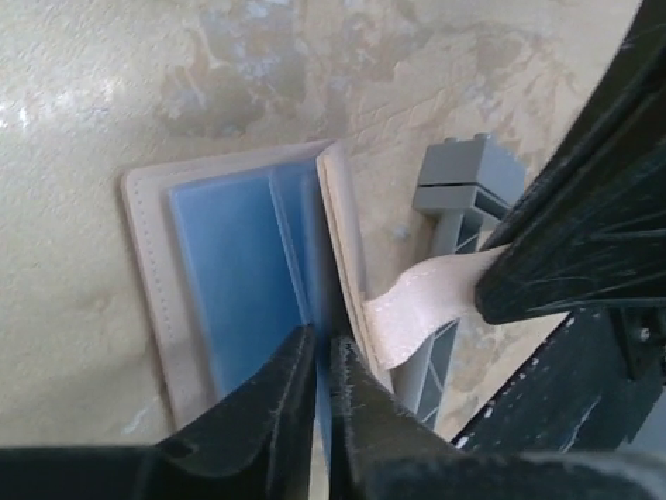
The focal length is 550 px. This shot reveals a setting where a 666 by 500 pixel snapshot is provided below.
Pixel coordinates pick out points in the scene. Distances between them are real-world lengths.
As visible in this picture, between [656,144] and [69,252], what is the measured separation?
14.8cm

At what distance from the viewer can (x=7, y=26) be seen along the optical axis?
0.14 meters

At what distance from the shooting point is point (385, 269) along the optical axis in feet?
0.75

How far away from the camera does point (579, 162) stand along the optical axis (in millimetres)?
132

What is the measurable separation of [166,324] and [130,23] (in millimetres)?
89

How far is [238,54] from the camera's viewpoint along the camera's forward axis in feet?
0.60

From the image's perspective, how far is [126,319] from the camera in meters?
0.16

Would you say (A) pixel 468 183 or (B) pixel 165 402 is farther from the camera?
(A) pixel 468 183

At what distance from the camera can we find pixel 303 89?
0.652 ft

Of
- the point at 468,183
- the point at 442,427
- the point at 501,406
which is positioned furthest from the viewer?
the point at 501,406

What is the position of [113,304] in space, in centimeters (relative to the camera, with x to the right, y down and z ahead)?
(-6.4, 1.6, 16.1)

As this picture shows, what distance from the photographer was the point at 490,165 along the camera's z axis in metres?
0.22

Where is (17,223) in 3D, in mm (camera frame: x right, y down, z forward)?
(-82, -7, 145)

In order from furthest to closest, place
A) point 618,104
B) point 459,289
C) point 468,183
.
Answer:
point 468,183 → point 459,289 → point 618,104

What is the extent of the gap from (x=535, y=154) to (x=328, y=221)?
179 mm

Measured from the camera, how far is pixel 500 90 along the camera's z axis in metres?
0.27

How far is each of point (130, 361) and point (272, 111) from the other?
9.4 cm

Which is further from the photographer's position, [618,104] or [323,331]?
[323,331]

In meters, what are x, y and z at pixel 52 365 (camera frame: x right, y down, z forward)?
(-0.076, 0.031, 0.151)

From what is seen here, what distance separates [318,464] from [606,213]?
95 mm

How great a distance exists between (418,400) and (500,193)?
0.09 meters

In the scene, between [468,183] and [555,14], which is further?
[555,14]

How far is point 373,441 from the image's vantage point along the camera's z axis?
0.08 meters
